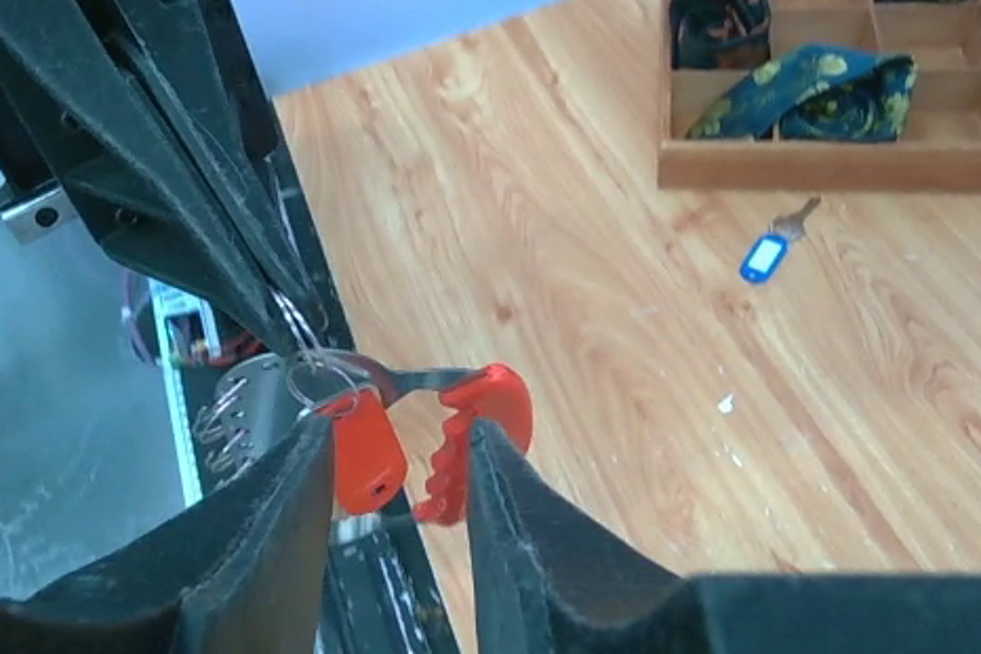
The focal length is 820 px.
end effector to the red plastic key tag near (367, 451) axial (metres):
0.02
